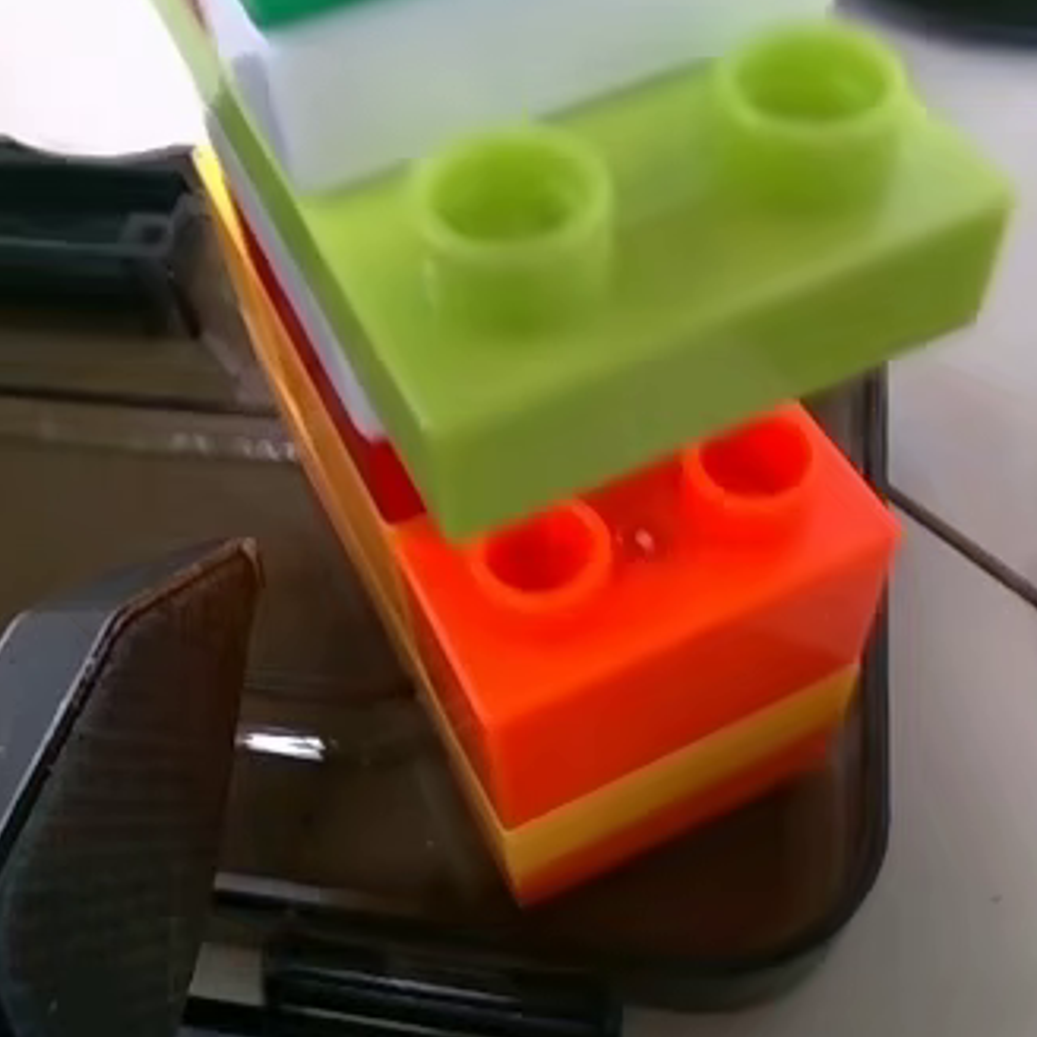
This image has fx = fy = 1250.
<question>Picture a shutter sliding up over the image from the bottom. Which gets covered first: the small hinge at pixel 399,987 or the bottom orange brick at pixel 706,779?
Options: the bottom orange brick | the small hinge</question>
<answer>the small hinge</answer>
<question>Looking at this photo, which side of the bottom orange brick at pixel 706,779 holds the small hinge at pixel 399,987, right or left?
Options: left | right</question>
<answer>left</answer>
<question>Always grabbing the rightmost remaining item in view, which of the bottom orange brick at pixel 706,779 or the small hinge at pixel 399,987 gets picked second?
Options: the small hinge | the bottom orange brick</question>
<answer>the small hinge</answer>
